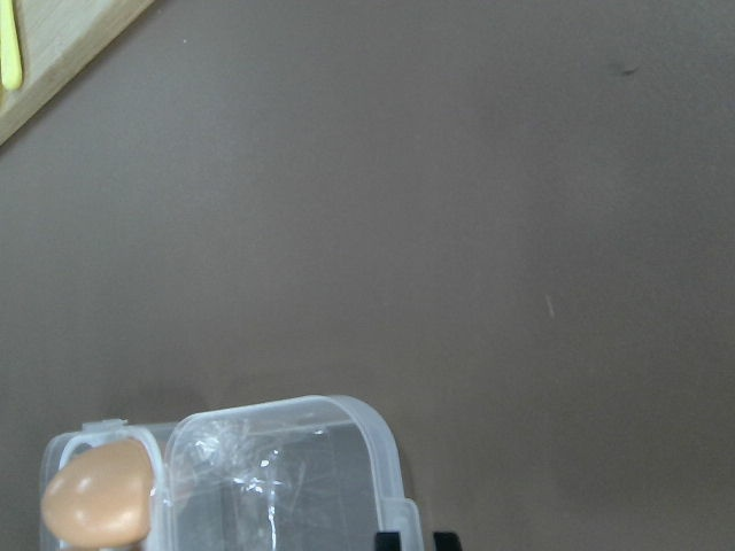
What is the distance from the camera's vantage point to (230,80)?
27.1 cm

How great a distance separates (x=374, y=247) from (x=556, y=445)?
9.5cm

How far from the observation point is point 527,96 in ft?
0.577

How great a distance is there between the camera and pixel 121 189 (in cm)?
32.5

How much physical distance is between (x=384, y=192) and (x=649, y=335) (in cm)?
10.6

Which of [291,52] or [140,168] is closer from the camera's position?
[291,52]

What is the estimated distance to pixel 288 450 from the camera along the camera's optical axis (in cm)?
21.8

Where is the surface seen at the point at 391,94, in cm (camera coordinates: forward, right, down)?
(20.9, 0.9, -7.1)

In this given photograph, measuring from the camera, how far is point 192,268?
0.276 metres

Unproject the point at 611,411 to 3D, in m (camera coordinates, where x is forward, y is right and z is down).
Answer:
(0.153, 0.070, 0.040)

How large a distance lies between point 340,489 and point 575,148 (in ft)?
0.482

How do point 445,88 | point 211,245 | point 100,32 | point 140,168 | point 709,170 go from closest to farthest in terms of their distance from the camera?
1. point 709,170
2. point 445,88
3. point 211,245
4. point 140,168
5. point 100,32

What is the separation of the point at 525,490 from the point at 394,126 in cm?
13.7

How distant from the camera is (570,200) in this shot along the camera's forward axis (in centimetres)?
16.5

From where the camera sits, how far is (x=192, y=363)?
26.9cm

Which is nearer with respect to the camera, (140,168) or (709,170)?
(709,170)

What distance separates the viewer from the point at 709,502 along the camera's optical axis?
137 millimetres

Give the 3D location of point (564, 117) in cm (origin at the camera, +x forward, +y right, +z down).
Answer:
(16.8, 6.2, -4.9)

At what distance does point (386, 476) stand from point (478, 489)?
3.3 centimetres

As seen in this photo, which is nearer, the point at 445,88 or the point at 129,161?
the point at 445,88

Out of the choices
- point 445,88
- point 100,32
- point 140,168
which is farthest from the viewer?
point 100,32

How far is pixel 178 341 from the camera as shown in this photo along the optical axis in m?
0.278

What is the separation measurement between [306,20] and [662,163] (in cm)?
16.7
